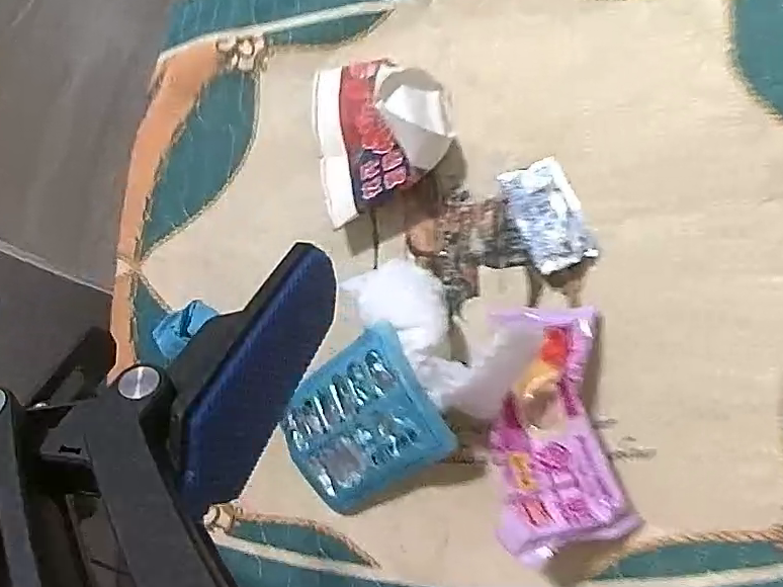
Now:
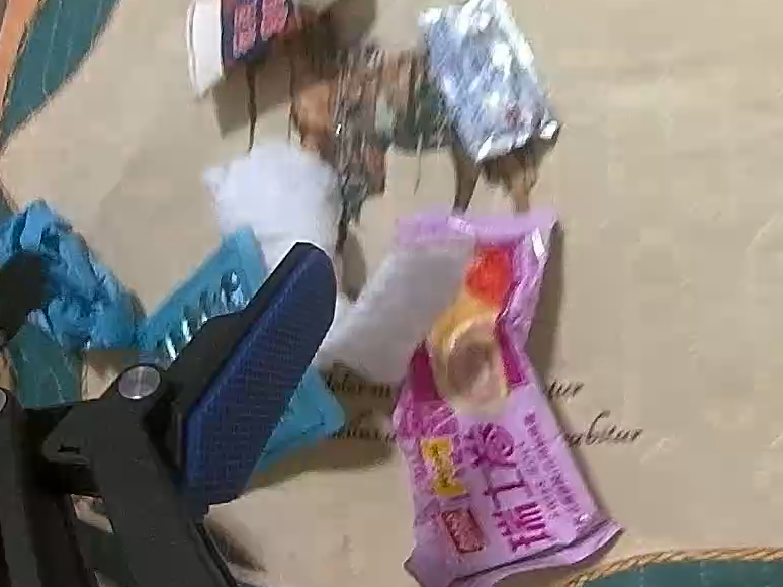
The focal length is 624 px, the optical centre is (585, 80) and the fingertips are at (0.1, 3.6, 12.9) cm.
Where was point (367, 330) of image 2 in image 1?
[472, 386]
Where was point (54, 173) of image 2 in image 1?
[198, 277]
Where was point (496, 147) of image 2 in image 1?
[555, 265]
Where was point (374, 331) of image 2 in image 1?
[477, 386]
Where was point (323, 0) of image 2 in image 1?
[430, 163]
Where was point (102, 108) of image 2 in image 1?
[240, 229]
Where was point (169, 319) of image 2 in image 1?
[317, 385]
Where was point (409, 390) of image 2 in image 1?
[500, 421]
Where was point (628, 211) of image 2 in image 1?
[643, 304]
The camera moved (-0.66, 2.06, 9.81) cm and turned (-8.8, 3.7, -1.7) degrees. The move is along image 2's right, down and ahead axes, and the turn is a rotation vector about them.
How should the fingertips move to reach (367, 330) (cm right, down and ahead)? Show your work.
Match in image 1: (472, 386)
Lens distortion: too large to triangulate
Depth ≈ 14.5 cm
Right of the camera ≈ -5.6 cm
Down from the camera ≈ 6.5 cm
Offset = (right, down, depth) - fingertips = (-5.6, 6.5, 14.5) - (0.1, 3.6, 12.9) = (-5.7, 2.9, 1.6) cm
Is that point where the fingertips would close? no
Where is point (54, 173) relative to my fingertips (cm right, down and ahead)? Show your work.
Match in image 1: (198, 277)
Lens distortion: too large to triangulate
Depth ≈ 20.9 cm
Right of the camera ≈ -24.8 cm
Down from the camera ≈ 4.4 cm
Offset = (right, down, depth) - fingertips = (-24.8, 4.4, 20.9) - (0.1, 3.6, 12.9) = (-24.9, 0.8, 8.0) cm
Is that point where the fingertips would close? no
